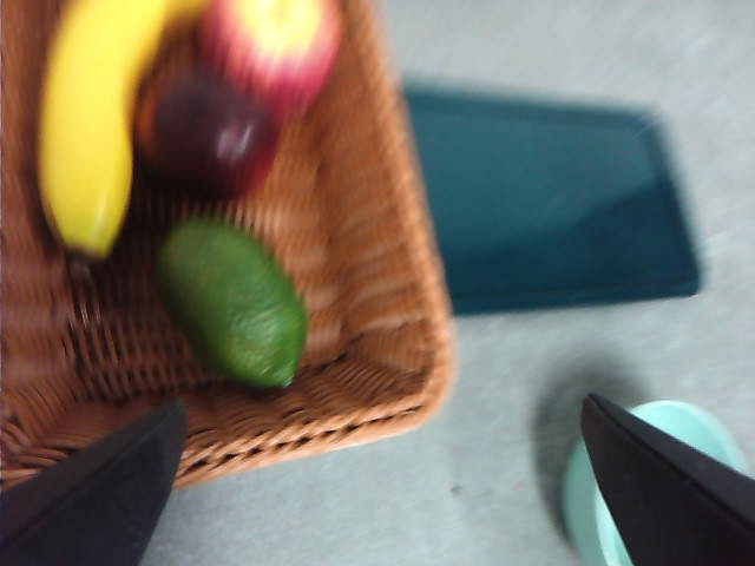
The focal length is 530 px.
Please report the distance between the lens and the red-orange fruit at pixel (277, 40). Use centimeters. 26 centimeters
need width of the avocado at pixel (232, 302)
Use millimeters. 52 millimeters
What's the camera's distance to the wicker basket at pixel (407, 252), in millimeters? 267 millimeters
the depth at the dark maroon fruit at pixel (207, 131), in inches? 9 inches
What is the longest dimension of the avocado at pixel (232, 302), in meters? 0.09 meters
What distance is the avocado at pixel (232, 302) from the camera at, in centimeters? 23 centimeters
